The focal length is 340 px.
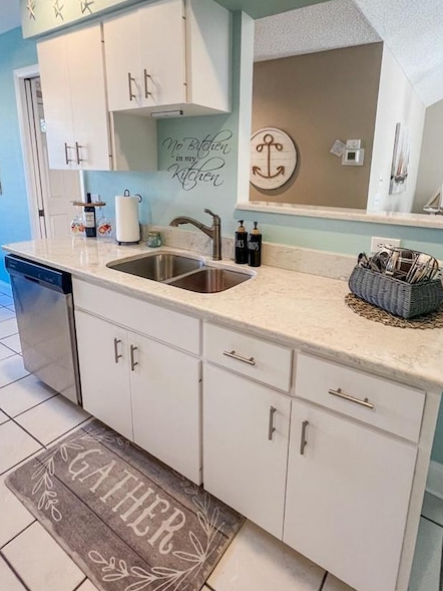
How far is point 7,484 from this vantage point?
178cm

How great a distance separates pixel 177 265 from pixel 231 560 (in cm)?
138

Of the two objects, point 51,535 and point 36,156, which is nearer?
point 51,535

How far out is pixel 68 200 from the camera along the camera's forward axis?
3658 millimetres

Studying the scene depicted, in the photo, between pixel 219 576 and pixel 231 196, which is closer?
pixel 219 576

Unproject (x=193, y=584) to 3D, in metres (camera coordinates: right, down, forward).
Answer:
(-0.09, 0.99, 1.39)

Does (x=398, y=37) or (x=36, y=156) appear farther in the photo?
(x=36, y=156)

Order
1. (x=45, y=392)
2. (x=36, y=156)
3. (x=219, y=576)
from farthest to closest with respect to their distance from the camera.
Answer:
1. (x=36, y=156)
2. (x=45, y=392)
3. (x=219, y=576)

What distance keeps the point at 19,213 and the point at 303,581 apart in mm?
3732

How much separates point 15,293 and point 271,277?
5.29 ft

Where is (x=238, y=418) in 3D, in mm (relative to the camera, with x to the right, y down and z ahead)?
(68, 439, 1356)

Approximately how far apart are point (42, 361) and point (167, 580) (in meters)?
1.39

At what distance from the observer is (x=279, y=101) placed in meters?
3.10

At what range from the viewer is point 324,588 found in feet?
4.47

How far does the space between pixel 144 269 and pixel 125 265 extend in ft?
0.47

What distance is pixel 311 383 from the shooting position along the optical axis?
3.64ft

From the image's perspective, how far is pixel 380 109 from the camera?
2.69m

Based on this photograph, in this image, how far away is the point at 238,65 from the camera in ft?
5.31

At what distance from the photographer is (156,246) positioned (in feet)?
7.19

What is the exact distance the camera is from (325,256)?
1629mm

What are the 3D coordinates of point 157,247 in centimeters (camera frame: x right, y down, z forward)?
(-40, -33, 219)

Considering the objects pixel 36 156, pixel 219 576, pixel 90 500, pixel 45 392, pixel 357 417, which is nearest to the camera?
pixel 357 417

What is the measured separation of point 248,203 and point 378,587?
160cm
